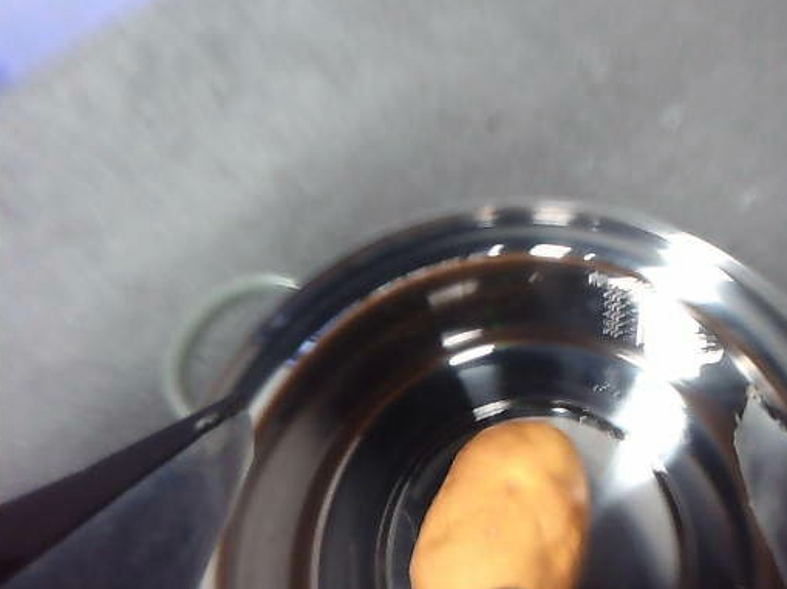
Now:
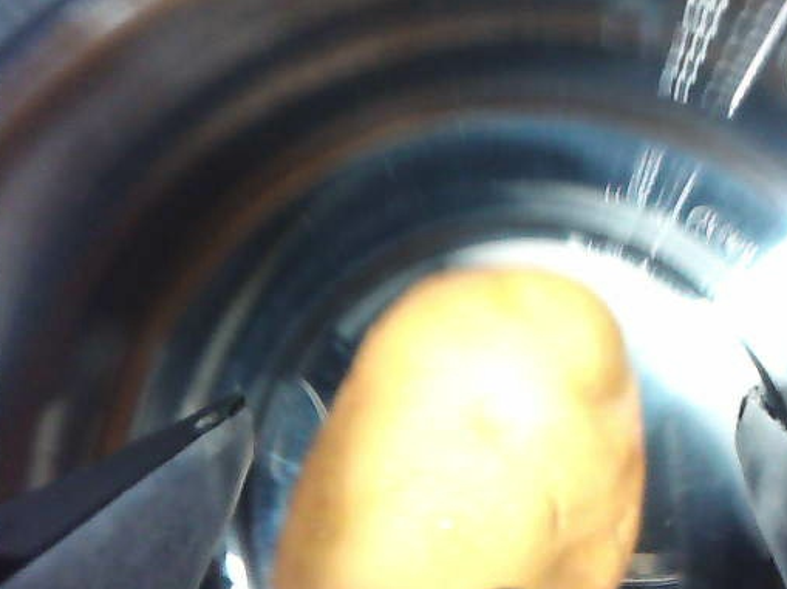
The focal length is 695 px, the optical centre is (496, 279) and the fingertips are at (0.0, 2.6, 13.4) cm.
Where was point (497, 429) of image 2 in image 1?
[512, 490]
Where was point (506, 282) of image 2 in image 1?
[521, 426]
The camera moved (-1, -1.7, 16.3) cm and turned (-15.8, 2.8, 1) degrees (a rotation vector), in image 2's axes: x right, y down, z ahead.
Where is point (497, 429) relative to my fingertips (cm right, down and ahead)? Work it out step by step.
In image 1: (512, 490)
Lens distortion: small
With the camera's turn undone = (512, 490) rotated by (15.8, -2.8, -1) degrees = (480, 292)
Parallax in y = 292 - 429 = -137 px
Pixels from centre = 292 - 279 = 13 px
Depth = (focal length * move down - pixels from centre * move ahead) / parallax = (695 * (-1.7) - 13 * 16.3) / (-137) = (-1181.5 - 211.9) / (-137) = -1393.4 / (-137) = 10.2 cm
Right of the camera = (x - centre x) * depth / focal length = (497 - 496) * 10.2 / 695 = 0.0 cm
Down from the camera = (y - centre y) * depth / focal length = (429 - 279) * 10.2 / 695 = 2.2 cm
From the fingertips = (right, down, depth) - fingertips = (0.0, 2.2, 10.2) - (0.0, 2.6, 13.4) = (0.0, -0.4, -3.2) cm
Between the fingers? maybe
